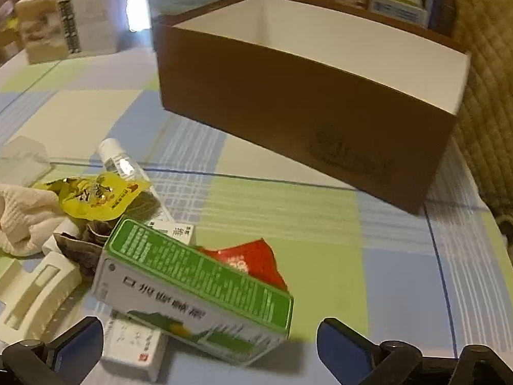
Is the smaller white box located at x=72, y=18 or is the green-and-white carton the farther one from the camera? Tell me briefly.
The smaller white box.

Report the depth value at the large brown cardboard box located at x=351, y=93. [mm] Tell me briefly.
Roughly 306 mm from the viewpoint.

Check the length of the green-and-white carton. [mm] Tell me briefly.
Somewhere around 110 mm.

